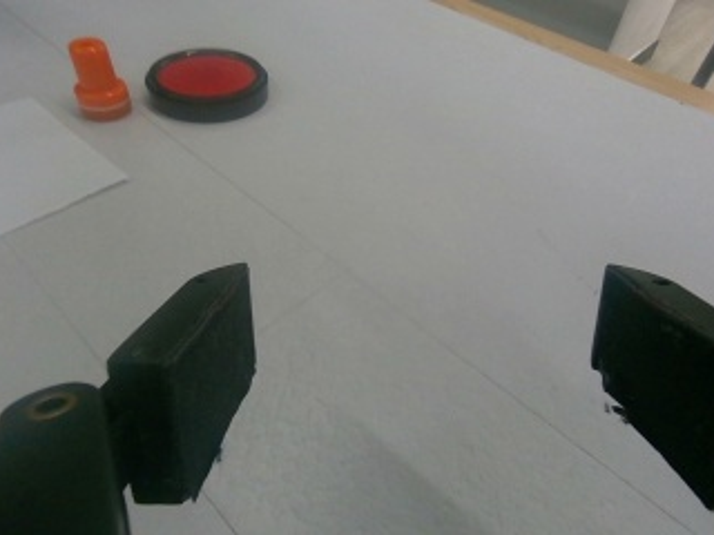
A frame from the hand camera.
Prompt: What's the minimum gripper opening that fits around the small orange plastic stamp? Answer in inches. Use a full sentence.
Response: The small orange plastic stamp is approximately 0.8 in in width.

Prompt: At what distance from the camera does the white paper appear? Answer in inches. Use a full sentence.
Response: The distance from the camera to the white paper is 8.9 in.

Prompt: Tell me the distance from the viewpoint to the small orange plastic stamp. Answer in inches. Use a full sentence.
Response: The estimated depth of the small orange plastic stamp from the camera is 9.9 in.

